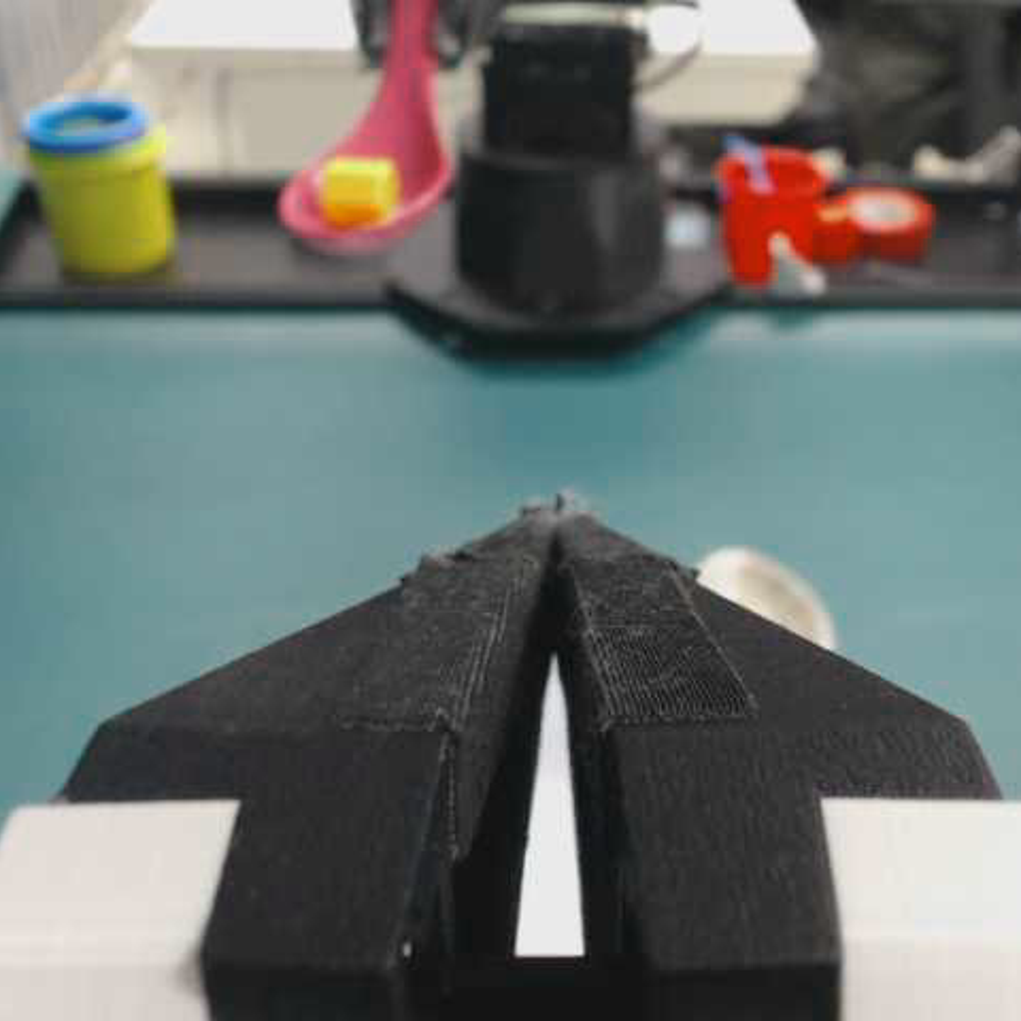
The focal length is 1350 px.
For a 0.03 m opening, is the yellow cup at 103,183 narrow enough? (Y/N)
N
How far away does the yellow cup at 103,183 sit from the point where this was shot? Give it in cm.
70.8 cm.
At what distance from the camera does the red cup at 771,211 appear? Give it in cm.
Its depth is about 76.1 cm.
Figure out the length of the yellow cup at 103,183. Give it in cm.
Around 10.1 cm long.
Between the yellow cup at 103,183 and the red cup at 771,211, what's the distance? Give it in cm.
Approximately 36.2 cm.
